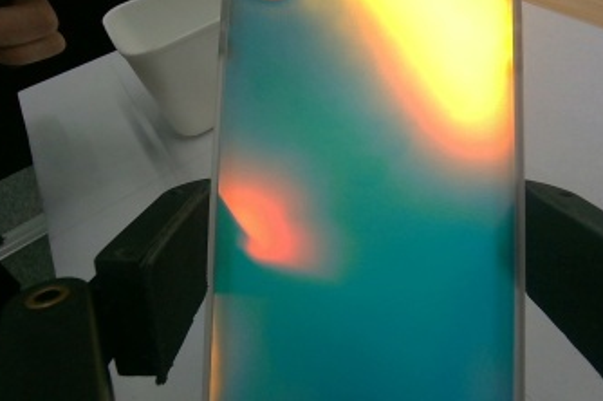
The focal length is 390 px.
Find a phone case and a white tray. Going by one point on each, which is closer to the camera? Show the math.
Phone case: at (363, 185), depth: about 8.3 cm
White tray: at (168, 56), depth: about 29.0 cm
Depths: 8.3 < 29.0
Closer to the camera: phone case
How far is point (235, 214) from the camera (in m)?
0.083
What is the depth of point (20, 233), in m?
1.241
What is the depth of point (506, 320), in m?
0.080
